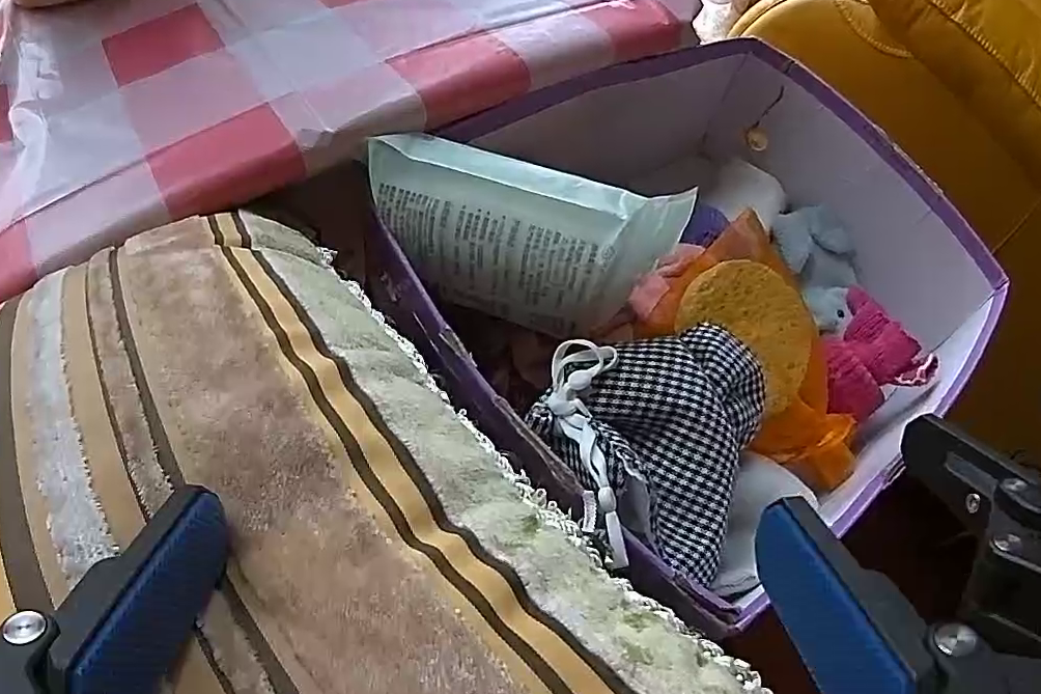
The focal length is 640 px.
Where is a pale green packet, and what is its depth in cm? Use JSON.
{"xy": [543, 249], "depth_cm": 23.4}
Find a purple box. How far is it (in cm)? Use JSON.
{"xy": [653, 122], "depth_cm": 37.1}
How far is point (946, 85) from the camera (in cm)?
44.0
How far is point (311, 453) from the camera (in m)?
0.11
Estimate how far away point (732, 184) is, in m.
0.38
